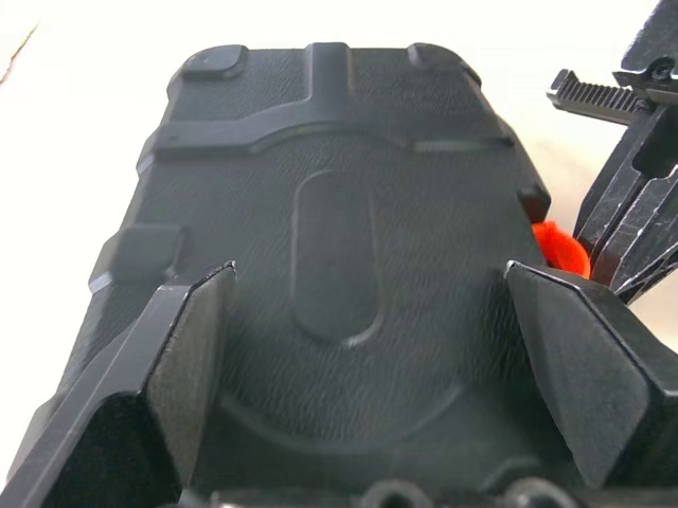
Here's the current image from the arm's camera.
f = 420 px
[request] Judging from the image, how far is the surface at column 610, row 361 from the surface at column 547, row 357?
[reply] Around 1.8 cm, point to point.
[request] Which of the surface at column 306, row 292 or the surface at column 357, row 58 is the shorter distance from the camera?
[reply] It looks like the surface at column 306, row 292 is nearer.
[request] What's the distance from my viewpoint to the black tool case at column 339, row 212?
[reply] Maybe 11.5 cm.
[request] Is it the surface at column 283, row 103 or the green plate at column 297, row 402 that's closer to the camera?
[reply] I don't see the green plate anywhere in the frame.
